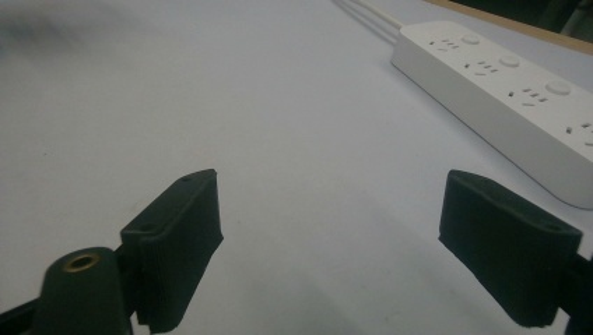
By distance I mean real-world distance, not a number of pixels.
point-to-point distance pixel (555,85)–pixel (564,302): 20.9 centimetres
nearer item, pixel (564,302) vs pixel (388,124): pixel (564,302)
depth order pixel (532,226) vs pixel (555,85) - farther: pixel (555,85)
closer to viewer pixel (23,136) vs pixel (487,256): pixel (487,256)
